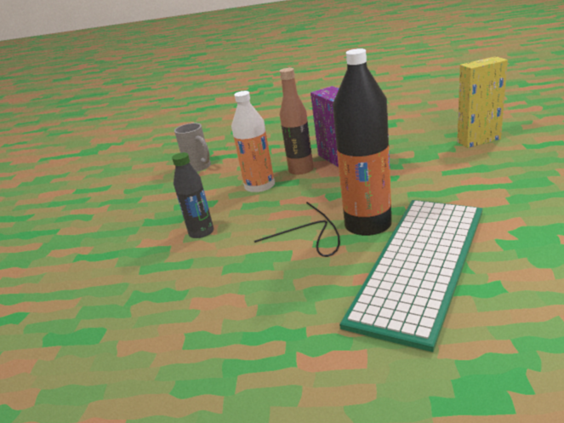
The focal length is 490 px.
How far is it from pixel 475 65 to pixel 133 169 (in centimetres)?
86.7

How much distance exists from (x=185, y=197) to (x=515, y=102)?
0.948 metres

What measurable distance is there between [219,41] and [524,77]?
5.598ft

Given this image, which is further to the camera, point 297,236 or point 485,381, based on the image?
point 297,236

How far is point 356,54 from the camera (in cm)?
75.1

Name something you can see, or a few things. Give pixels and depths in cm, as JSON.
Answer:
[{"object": "mug", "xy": [193, 145], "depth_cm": 120.7}, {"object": "box", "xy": [481, 101], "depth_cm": 108.2}, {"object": "bottle", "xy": [294, 127], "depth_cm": 108.1}]

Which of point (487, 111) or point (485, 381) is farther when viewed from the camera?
point (487, 111)

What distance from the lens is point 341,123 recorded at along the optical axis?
793mm

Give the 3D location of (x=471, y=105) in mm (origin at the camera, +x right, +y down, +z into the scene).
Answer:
(417, -234, 1078)

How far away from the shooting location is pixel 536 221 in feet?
2.747

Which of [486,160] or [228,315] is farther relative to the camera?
[486,160]

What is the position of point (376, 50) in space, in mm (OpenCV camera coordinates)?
(390, -662, 2043)

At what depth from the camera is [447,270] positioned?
73.6cm

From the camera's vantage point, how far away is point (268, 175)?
108.7 centimetres

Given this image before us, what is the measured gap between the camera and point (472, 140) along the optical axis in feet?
3.676

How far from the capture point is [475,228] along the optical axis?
0.826m

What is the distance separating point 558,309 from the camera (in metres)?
0.655

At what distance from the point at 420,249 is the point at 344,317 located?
19.3 cm
